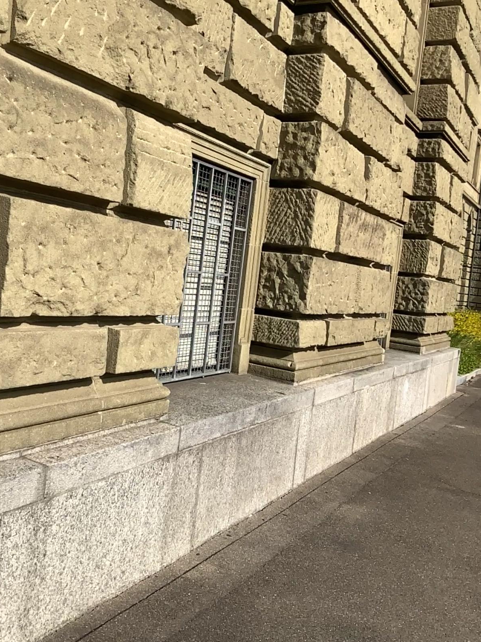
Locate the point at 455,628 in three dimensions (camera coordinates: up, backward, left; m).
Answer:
(-1.45, -3.13, -1.02)

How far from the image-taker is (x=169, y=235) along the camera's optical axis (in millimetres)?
3184

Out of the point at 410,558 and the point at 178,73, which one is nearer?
the point at 178,73

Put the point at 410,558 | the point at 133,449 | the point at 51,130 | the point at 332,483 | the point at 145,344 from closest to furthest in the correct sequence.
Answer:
the point at 51,130, the point at 133,449, the point at 145,344, the point at 410,558, the point at 332,483

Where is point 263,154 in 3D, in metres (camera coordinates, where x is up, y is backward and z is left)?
(1.28, -4.88, -0.17)

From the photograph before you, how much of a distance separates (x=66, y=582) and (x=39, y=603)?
0.15m

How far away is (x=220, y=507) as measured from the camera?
12.8 ft

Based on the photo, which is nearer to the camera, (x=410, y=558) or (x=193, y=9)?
(x=193, y=9)

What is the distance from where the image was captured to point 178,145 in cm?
321

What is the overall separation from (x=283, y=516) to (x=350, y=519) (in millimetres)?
451

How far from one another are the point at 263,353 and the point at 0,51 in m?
3.20

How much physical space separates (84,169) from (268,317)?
2558mm

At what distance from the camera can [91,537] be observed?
281 cm

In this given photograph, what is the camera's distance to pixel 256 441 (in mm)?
4235

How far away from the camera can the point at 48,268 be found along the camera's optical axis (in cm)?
255

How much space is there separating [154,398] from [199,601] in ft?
3.24

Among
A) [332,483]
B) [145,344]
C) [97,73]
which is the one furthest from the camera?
[332,483]

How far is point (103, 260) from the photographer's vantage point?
9.28 feet

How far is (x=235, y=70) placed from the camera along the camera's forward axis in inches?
166

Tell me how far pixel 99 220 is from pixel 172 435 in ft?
3.79

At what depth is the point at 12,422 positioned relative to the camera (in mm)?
2526

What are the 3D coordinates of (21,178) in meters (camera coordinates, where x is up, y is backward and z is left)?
(0.53, -2.37, 0.82)

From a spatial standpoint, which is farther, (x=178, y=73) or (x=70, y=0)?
(x=178, y=73)
